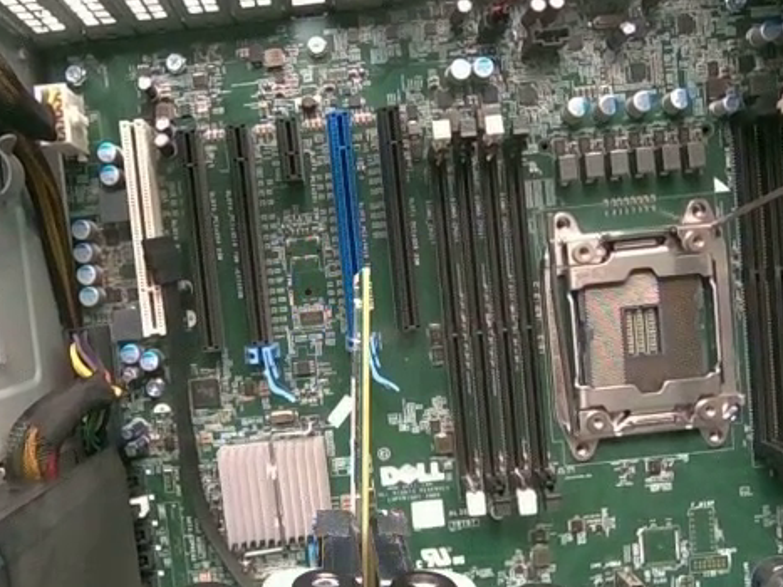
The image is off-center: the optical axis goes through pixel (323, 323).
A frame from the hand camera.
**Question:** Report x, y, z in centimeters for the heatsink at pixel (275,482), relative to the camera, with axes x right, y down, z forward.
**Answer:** (-1.9, 6.5, 27.1)

